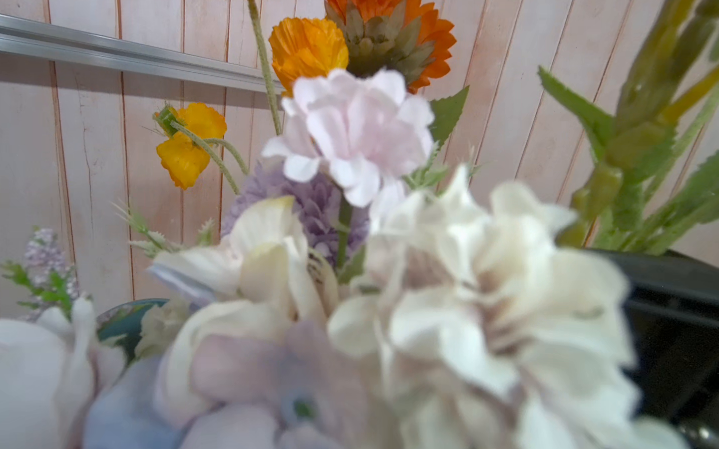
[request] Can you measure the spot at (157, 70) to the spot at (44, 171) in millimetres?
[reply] 165 millimeters
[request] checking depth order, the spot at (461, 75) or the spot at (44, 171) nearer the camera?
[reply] the spot at (44, 171)
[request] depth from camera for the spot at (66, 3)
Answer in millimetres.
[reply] 325 millimeters
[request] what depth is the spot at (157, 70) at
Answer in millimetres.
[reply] 368 millimeters
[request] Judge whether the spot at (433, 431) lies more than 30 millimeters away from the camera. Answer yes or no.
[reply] yes
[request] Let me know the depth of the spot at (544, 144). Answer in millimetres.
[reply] 542 millimeters
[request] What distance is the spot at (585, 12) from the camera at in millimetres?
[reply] 488 millimeters
